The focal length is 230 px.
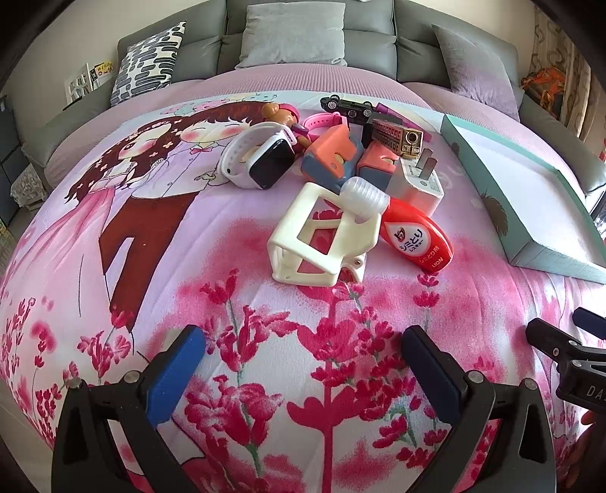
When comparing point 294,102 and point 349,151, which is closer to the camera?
point 349,151

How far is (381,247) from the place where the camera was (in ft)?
0.450

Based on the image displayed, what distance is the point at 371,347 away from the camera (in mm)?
101

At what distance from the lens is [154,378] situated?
2.48 inches

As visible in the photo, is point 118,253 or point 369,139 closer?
point 118,253

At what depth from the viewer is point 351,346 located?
102 millimetres

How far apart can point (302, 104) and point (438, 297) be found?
306 millimetres

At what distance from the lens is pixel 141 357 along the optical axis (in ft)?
0.306

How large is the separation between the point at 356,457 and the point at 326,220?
13.1cm

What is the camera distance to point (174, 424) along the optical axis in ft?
0.244

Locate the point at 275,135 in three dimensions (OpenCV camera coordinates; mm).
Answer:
(-18, -87, 144)

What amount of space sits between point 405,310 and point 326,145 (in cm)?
12.6

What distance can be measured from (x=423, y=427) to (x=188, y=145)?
311 millimetres

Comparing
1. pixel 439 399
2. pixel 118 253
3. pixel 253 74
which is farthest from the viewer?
pixel 253 74

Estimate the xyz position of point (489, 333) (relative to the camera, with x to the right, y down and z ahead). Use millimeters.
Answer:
(109, 42, 98)

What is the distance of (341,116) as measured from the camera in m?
0.220

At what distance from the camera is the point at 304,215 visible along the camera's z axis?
0.369 feet
